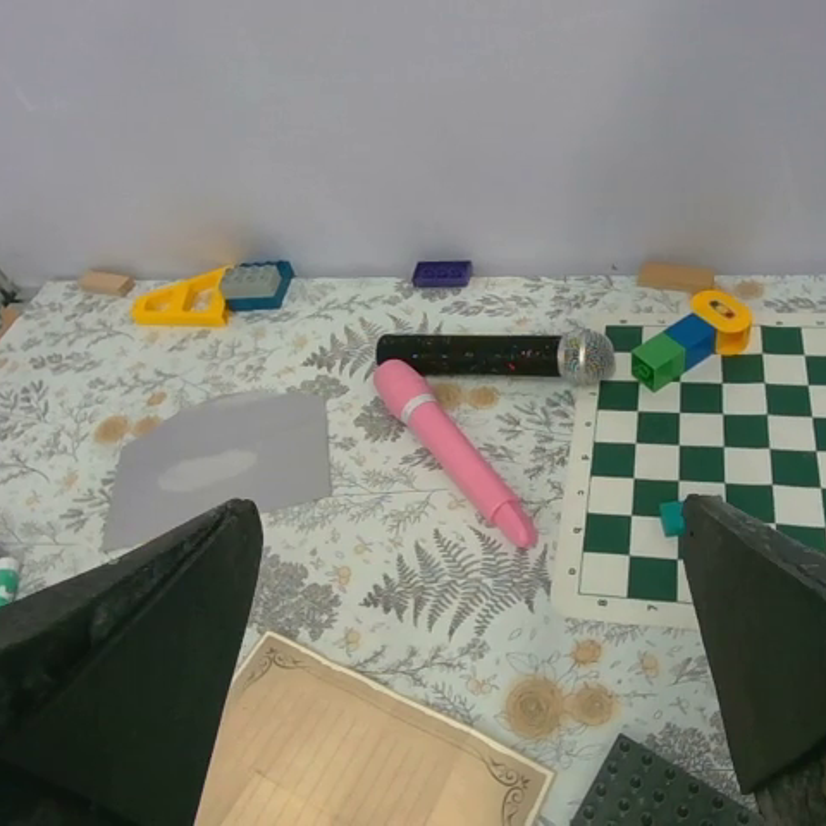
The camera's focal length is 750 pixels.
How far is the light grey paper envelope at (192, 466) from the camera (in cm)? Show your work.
Real size ≈ 21.8 cm
Endpoints: (114, 487), (325, 433)
Apparent size = sqrt((325 - 114)^2 + (487 - 433)^2) = 218 px
Depth = focal length * real size / apparent size = 750 * 21.8 / 218 = 75.0 cm
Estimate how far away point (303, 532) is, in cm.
66.0
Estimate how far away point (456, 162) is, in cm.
74.5
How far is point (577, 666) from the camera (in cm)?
54.2
